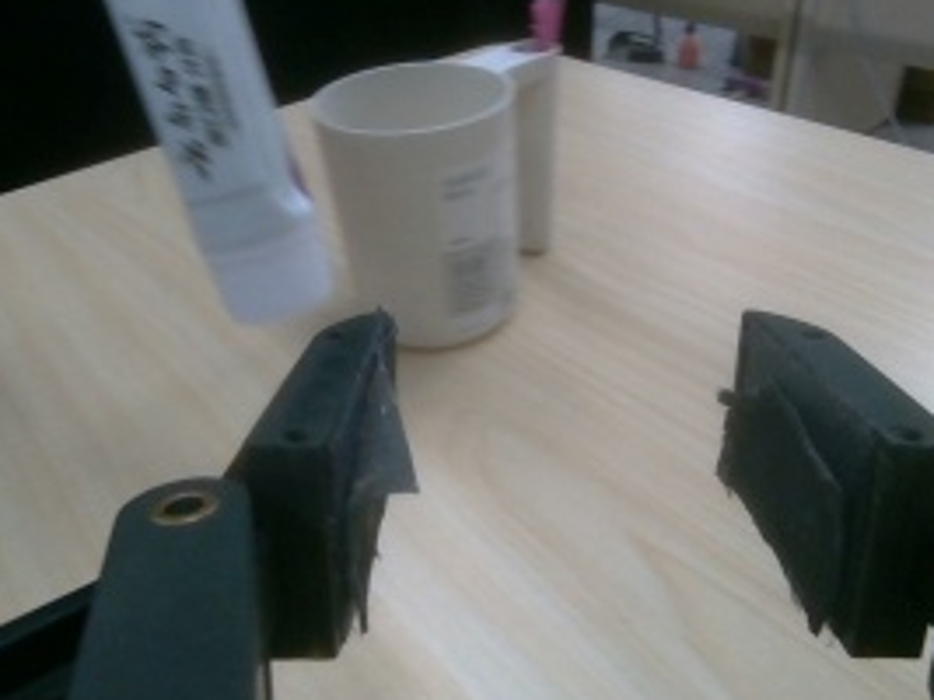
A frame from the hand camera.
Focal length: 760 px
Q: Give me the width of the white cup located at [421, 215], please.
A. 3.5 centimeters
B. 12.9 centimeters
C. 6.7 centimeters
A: C
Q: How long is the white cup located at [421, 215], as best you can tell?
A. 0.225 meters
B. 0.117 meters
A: B
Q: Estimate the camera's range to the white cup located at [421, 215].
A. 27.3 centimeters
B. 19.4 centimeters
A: A
